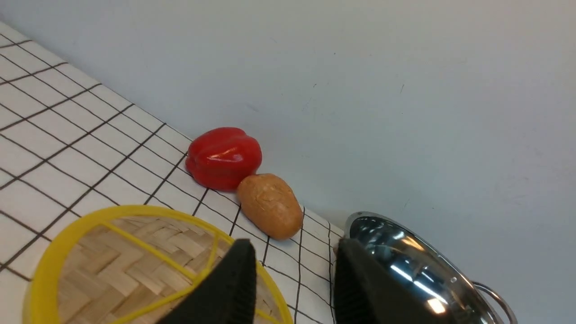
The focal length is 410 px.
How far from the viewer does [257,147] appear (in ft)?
1.641

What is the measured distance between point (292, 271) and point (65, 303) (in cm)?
25.2

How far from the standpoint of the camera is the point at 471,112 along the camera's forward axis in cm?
55.5

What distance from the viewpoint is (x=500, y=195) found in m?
0.615

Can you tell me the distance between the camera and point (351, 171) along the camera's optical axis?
0.598m

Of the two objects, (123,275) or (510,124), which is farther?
(510,124)

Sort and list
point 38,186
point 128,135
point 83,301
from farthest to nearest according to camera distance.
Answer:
point 128,135, point 38,186, point 83,301

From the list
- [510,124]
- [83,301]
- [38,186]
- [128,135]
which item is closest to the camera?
[83,301]

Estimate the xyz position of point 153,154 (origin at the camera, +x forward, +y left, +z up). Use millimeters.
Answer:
(477, 161, 15)

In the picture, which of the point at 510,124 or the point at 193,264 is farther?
the point at 510,124

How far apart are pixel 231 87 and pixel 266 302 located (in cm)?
28.8

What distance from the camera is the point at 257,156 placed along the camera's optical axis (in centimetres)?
49.8

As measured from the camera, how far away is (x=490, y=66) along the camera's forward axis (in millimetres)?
526

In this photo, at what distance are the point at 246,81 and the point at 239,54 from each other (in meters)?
0.036

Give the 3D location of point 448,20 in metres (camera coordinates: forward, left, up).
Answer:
(0.500, -0.194, 0.180)

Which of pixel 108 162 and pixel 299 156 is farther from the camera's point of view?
pixel 299 156

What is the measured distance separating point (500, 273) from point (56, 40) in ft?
2.466

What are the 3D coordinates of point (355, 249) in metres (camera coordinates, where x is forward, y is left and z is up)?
(0.106, -0.017, -0.022)

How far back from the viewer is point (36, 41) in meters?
0.518

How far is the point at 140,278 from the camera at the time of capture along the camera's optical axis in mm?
307

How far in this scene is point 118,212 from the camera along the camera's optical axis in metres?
0.361

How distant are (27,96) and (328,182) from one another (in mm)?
389

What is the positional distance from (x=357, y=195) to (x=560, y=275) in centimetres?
38.8
